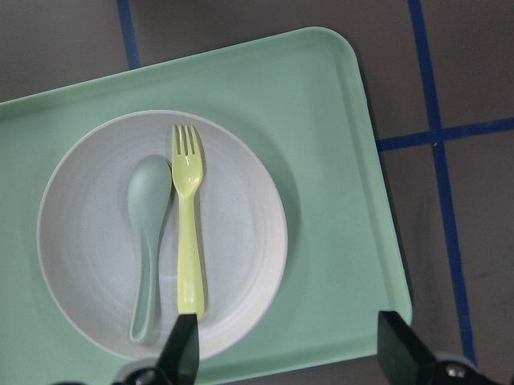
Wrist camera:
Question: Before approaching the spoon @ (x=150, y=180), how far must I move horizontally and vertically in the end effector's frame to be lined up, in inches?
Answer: 4.0 to the left, 2.1 up

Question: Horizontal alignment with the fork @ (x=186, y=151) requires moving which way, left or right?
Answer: left

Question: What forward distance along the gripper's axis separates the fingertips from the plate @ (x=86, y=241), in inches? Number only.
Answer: 6.0

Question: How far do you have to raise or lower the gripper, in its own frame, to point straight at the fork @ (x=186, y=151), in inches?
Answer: 3.0 up

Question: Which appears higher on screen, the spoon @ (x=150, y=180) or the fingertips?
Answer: the spoon @ (x=150, y=180)

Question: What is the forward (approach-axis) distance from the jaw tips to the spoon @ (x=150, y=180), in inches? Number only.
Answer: 5.8

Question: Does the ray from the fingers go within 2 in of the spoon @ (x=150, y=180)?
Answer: no

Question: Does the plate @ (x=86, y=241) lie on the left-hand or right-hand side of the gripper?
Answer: left

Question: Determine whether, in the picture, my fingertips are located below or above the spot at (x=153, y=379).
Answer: above

